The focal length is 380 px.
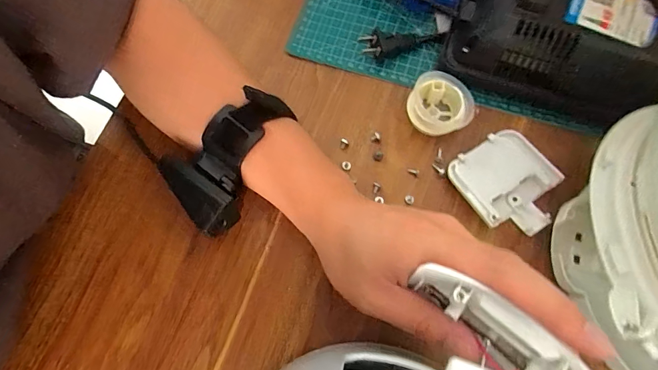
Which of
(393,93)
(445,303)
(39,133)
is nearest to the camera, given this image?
(445,303)

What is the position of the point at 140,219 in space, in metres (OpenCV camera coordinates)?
(-0.154, 0.028, 0.313)

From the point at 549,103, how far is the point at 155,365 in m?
0.373

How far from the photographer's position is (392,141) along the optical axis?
32.7 centimetres

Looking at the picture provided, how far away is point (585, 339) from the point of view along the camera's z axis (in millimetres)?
152

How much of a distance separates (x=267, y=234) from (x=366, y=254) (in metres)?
0.111

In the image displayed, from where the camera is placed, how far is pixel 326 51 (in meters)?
0.350

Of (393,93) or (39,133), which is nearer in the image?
(39,133)

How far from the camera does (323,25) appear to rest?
1.174 ft

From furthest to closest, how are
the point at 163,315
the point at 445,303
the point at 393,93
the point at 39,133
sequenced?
the point at 393,93
the point at 163,315
the point at 39,133
the point at 445,303

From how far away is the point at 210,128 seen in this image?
272mm

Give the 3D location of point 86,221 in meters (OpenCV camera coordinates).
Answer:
(-0.197, 0.030, 0.311)

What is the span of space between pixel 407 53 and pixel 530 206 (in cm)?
16.7

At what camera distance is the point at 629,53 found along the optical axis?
0.947 feet

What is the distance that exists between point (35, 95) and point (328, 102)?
20.7 cm

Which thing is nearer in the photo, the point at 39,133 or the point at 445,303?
the point at 445,303

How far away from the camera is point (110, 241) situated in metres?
0.307

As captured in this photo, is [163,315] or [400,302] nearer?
[400,302]

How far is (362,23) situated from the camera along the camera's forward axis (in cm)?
35.8

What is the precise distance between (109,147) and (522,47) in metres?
0.350

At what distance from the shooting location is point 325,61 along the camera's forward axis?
350 mm

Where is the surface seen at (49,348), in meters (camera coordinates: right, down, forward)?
(-0.207, 0.121, 0.283)

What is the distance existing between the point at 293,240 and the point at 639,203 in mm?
225
